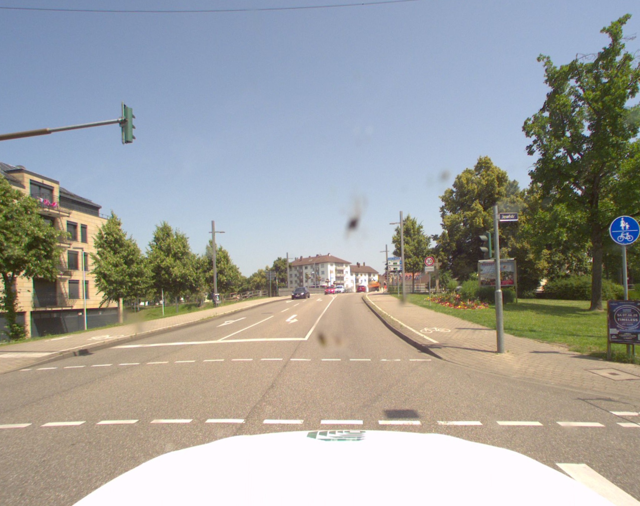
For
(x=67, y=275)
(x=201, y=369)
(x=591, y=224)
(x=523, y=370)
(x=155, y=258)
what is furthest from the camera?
(x=67, y=275)

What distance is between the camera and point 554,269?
3987 centimetres

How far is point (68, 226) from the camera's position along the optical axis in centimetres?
3476

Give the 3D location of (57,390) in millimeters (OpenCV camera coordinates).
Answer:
(-4798, 2506, 6557)

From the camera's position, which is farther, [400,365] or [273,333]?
[273,333]

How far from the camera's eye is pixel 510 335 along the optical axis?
10.4 metres

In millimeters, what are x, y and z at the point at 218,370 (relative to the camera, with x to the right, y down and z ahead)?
(-2116, 2448, 7425)

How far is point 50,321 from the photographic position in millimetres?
31360

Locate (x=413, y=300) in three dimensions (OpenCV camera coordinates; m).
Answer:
(7.54, 3.79, 28.36)

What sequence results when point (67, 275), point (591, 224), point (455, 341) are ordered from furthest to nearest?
point (67, 275), point (591, 224), point (455, 341)

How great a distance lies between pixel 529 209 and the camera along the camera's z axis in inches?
1594

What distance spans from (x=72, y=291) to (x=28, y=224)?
63.0 feet

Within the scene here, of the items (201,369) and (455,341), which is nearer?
(201,369)

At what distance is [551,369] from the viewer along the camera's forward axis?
6.73 metres

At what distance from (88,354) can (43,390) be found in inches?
207

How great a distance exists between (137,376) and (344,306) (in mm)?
22144

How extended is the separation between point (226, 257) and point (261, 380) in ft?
114

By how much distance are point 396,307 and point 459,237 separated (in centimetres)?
2094

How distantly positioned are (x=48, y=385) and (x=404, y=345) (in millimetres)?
8495

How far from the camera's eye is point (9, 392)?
6756 mm

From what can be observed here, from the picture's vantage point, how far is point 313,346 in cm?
1053

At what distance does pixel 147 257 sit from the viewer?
3104cm

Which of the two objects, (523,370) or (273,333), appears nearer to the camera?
(523,370)
